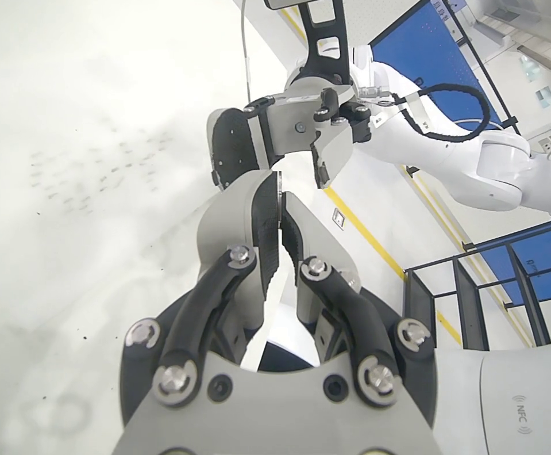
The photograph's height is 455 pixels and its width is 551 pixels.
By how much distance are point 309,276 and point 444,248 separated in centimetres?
389.7

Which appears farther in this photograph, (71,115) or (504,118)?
(504,118)

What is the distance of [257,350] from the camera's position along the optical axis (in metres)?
0.328

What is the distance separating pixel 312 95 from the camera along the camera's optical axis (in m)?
0.190

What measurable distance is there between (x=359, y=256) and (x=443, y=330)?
4.588 feet

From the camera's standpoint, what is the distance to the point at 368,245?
6.827 ft

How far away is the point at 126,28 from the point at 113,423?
1.373 feet

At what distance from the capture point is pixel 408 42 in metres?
2.390

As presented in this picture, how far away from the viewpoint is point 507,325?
425.5 centimetres

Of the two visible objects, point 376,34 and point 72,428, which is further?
point 376,34

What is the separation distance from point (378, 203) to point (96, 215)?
8.123ft

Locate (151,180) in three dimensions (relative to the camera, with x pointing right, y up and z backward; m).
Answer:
(-0.131, 0.049, -0.289)

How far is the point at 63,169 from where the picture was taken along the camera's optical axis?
0.234 meters

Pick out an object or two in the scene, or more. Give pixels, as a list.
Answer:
- key (280, 180)

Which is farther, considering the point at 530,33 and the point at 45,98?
the point at 530,33

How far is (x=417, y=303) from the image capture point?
85.92 inches

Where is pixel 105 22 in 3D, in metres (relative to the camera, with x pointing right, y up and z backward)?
(-0.208, 0.247, -0.302)

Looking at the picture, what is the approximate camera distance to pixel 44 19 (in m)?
0.252
